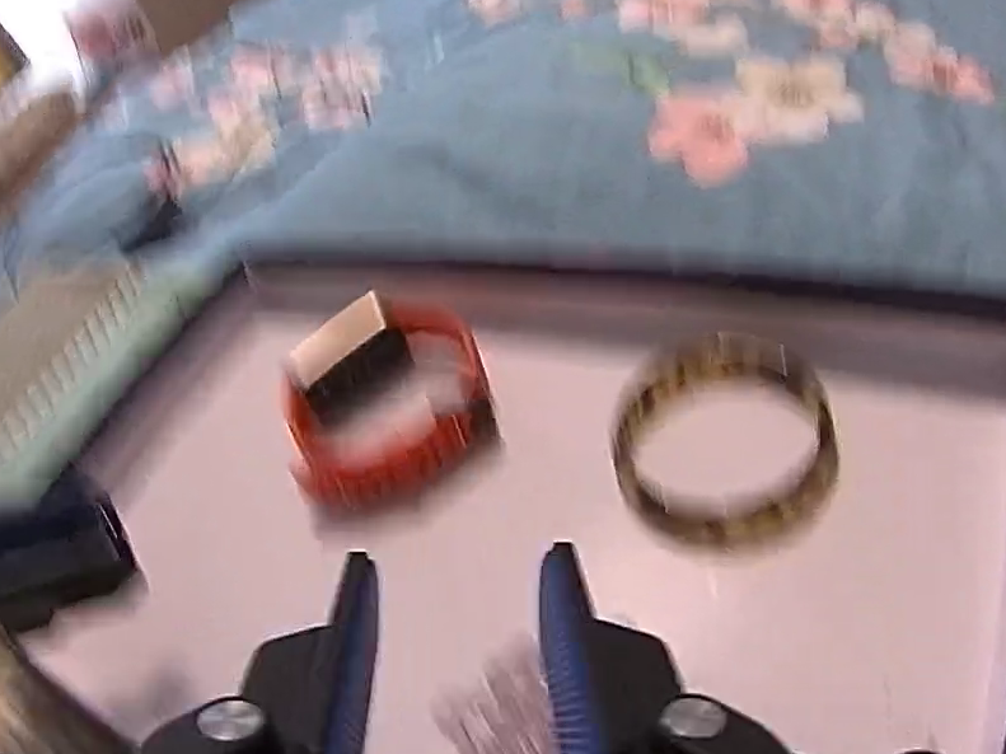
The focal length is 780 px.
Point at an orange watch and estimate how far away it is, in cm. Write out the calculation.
Pixel: (358, 349)
Opposite edges: (288, 421), (483, 369)
Apparent span = √((483 - 288)² + (421 - 369)²) = 202 px
Real span ≈ 6.6 cm
Depth = focal length × real span / apparent span = 780 × 6.6 / 202 = 25.5 cm
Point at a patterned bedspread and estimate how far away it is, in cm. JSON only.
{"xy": [894, 15], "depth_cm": 52.7}
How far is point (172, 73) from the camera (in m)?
1.070
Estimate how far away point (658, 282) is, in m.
0.234
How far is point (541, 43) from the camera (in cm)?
54.9
